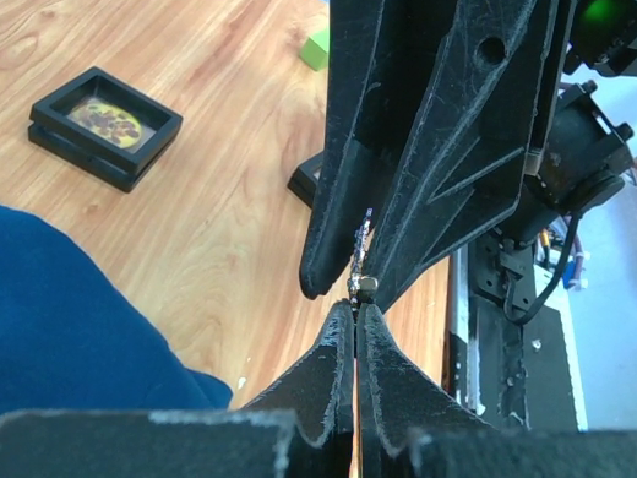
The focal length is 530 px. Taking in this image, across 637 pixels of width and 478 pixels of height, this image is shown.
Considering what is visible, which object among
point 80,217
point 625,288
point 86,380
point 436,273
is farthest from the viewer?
point 625,288

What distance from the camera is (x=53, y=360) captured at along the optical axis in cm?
17.7

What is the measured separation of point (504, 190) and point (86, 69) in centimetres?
34.0

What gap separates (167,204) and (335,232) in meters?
0.23

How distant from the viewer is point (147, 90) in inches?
16.40

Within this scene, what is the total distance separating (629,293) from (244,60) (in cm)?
47.3

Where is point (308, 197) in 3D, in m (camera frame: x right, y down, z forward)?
(-0.007, -0.032, 0.417)

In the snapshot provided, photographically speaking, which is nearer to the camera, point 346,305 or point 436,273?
point 346,305

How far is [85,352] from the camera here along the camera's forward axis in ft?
0.61

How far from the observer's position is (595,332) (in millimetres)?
491

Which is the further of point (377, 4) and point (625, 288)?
point (625, 288)

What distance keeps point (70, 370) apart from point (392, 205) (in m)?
0.12

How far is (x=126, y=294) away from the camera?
1.033 ft

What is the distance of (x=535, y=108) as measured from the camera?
0.18 meters

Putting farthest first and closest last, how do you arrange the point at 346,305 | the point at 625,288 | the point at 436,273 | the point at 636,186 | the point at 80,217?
the point at 636,186 > the point at 625,288 > the point at 436,273 > the point at 80,217 > the point at 346,305

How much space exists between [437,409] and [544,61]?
0.12 meters

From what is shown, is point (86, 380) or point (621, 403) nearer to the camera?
point (86, 380)

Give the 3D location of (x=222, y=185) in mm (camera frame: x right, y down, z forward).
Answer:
(-69, -39, 394)

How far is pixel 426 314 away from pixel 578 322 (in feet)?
0.61

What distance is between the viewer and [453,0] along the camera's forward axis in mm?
162

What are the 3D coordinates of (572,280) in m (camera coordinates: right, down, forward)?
(0.259, 0.042, 0.518)

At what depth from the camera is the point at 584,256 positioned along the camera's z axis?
55.1 centimetres

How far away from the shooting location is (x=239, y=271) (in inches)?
14.06
